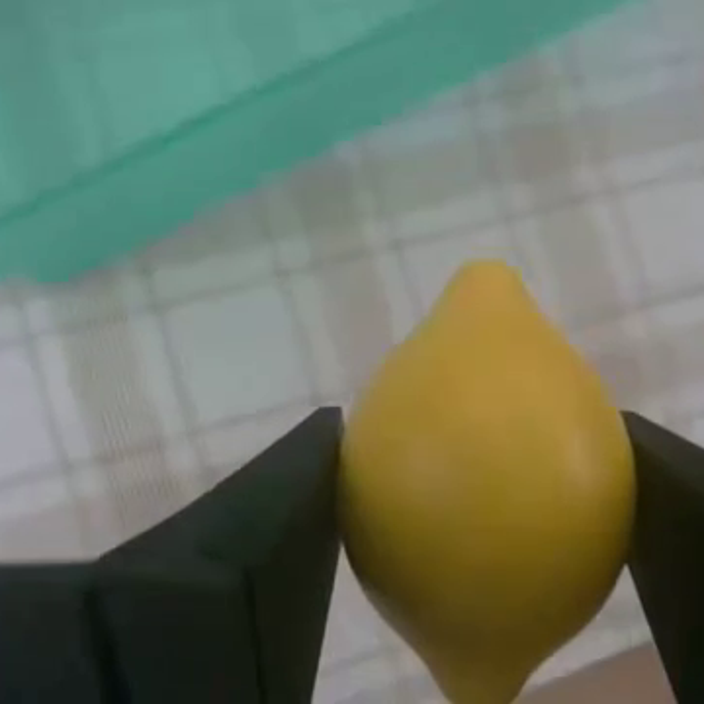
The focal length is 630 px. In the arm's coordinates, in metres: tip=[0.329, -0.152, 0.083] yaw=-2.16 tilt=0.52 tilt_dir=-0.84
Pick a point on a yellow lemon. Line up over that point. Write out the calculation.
Yellow lemon: at (485, 480)
Going straight down, the gripper lands at: (472, 452)
Gap right in the picture ≈ -0.006 m, after correcting for the viewing angle (in raw pixels, the point is right of the landing spot)
Gap up in the picture ≈ -0.003 m
Picture right, in the arm's axes = (cos(yaw), sin(yaw)) = (cos(-2.16), sin(-2.16)) = (-0.556, -0.831)
Picture up, in the arm's axes = (-sin(yaw), cos(yaw)) = (0.831, -0.556)
Move = gap right * picture right + gap up * picture up = -0.006 * (-0.556, -0.831) + (-0.003) * (0.831, -0.556) = (0.001, 0.007) m
Goal = tip + move = (0.329, -0.152) + (0.001, 0.007) = (0.330, -0.145) m
Distance to move = sqrt(0.001^2 + 0.007^2) = 0.007 m
Lined up before moving (within 0.02 m)? 0.007 < 0.02, so yes
